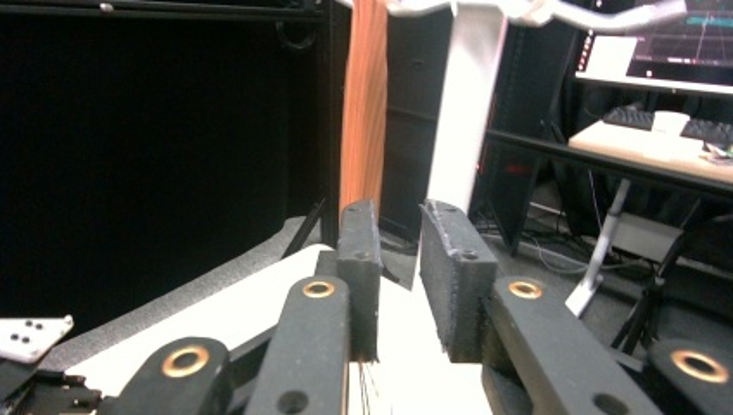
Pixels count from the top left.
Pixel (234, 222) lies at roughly 1.48 meters from the camera.
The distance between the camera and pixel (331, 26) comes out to 1.29 meters.
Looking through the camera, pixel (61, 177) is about 0.97 meters away.
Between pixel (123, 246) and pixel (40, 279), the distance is 0.21 meters.
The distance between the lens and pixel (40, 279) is 1.01 meters.
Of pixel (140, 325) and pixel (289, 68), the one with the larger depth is pixel (289, 68).
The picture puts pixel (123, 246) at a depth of 1.17 meters.
